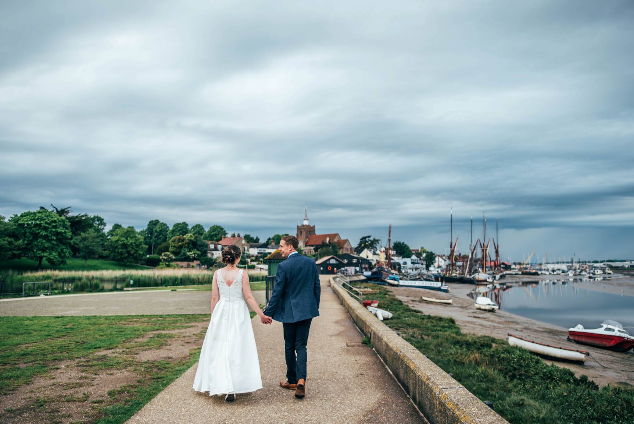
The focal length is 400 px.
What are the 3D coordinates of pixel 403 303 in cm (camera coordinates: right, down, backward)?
(695, 734, -3131)

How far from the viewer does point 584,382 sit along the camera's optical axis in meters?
9.66

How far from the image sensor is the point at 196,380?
16.6 ft

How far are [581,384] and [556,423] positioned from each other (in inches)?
183

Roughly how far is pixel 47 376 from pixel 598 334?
22.2 m

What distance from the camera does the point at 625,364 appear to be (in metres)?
15.2

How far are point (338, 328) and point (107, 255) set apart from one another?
7908cm

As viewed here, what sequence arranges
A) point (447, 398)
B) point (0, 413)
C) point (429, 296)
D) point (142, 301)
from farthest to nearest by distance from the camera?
1. point (429, 296)
2. point (142, 301)
3. point (0, 413)
4. point (447, 398)

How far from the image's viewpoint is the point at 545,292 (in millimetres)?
58899

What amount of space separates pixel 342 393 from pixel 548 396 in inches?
203

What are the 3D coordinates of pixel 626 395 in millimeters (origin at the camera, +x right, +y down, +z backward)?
(6505, 3860, -8049)

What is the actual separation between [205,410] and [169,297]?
20231mm

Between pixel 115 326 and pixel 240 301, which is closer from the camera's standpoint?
pixel 240 301

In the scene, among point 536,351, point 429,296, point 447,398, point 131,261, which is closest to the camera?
point 447,398

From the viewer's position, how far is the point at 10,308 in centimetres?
1834

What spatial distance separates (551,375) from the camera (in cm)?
968

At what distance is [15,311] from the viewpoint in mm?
17138

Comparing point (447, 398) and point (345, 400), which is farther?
point (345, 400)

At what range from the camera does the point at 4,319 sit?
14.2 meters

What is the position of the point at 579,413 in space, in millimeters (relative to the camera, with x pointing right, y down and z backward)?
(4458, 3420, -6515)

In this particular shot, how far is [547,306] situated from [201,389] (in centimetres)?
4361

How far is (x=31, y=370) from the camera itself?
22.4ft
